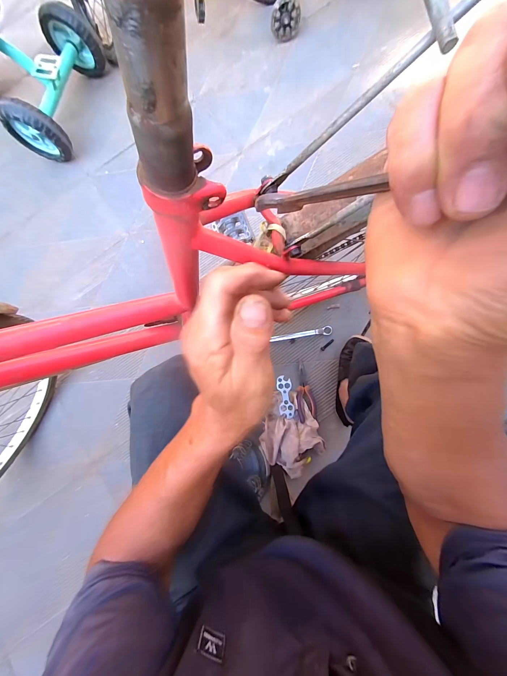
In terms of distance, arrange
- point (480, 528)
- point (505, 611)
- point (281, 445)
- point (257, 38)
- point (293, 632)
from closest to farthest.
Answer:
point (505, 611) < point (480, 528) < point (293, 632) < point (281, 445) < point (257, 38)

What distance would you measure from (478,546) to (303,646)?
156mm

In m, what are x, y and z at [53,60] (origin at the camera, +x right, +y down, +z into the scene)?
(-0.646, -0.896, 0.837)

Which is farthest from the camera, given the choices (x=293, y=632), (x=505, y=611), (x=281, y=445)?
(x=281, y=445)

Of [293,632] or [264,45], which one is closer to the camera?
[293,632]

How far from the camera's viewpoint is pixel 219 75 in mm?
970

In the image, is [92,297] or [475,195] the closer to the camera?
[475,195]

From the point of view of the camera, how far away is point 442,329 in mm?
101

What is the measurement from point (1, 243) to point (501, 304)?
148.9 cm

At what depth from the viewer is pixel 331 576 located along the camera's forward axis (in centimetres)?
25.8

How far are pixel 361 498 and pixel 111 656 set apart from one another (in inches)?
11.68

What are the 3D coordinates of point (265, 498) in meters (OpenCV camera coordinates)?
(0.031, 0.430, 0.695)

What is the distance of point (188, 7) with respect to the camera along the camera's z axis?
85.1 centimetres

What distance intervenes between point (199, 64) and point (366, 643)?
58.15 inches

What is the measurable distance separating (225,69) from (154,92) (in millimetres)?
1274

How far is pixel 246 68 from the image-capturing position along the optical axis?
38.01 inches

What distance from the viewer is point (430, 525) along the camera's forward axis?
0.755 ft

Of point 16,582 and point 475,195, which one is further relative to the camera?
point 16,582

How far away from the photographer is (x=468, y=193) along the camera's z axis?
0.077 metres

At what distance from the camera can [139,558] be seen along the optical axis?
238 millimetres

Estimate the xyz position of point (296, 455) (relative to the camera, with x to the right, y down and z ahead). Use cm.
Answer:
(11.7, 31.8, 70.2)

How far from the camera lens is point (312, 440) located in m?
0.712

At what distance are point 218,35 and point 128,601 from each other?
5.009 feet
